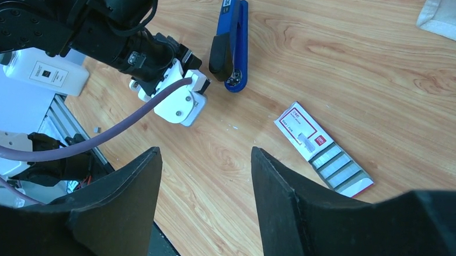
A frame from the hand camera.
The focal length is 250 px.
How far are the gripper fingertips from the stapler at (232, 42)?
=> 0.248 metres
